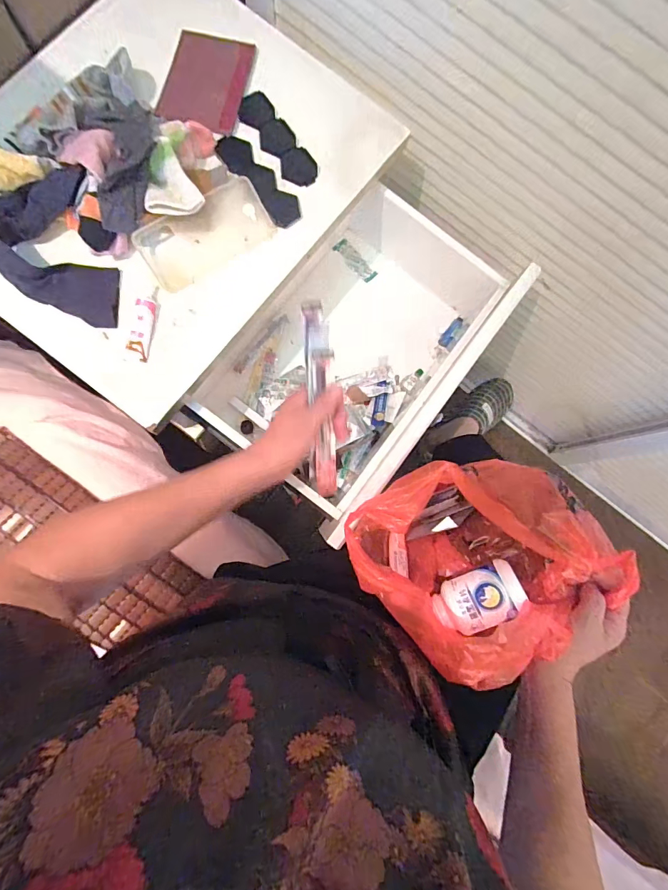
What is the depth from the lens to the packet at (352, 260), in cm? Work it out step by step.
Edges: (338, 241), (372, 280)
Physical size across the line of sight: about 9.4 cm
Size in pixels = sqrt((372 - 338)^2 + (280 - 241)^2) = 52 px
Focal length: about 400 px
Depth = focal length * physical size / size in pixels = 400 * 9.4 / 52 = 72.3 cm
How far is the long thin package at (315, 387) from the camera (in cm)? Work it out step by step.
Edges: (315, 301), (325, 497)
Physical size across the line of sight: about 22.3 cm
Size in pixels = sqrt((325 - 315)^2 + (497 - 301)^2) = 196 px
Depth = focal length * physical size / size in pixels = 400 * 22.3 / 196 = 45.5 cm
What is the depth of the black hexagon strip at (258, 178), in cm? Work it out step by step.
Edges: (222, 137), (296, 222)
Physical size across the line of sight: about 15.1 cm
Size in pixels = sqrt((296 - 222)^2 + (222 - 137)^2) = 113 px
Depth = focal length * physical size / size in pixels = 400 * 15.1 / 113 = 53.5 cm
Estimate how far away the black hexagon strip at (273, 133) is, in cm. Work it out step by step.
Edges: (243, 97), (310, 185)
Physical size across the line of sight: about 15.2 cm
Size in pixels = sqrt((310 - 243)^2 + (185 - 97)^2) = 111 px
Depth = focal length * physical size / size in pixels = 400 * 15.2 / 111 = 54.8 cm
